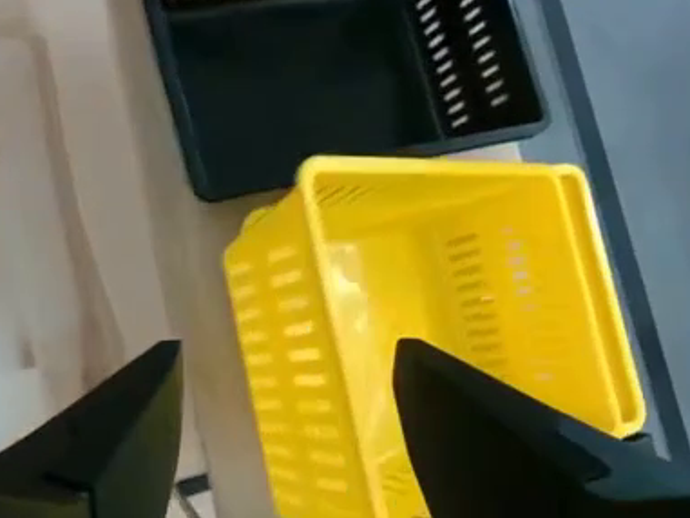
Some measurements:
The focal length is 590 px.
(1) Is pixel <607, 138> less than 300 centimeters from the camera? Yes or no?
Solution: yes
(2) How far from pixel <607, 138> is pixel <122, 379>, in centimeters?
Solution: 174.8 centimeters
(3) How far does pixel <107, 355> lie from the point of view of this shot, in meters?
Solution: 0.368 meters
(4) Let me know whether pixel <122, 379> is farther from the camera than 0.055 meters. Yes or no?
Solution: yes
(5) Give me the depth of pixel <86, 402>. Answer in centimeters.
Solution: 7.3 centimeters
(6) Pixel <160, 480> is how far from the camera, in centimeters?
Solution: 8.2 centimeters
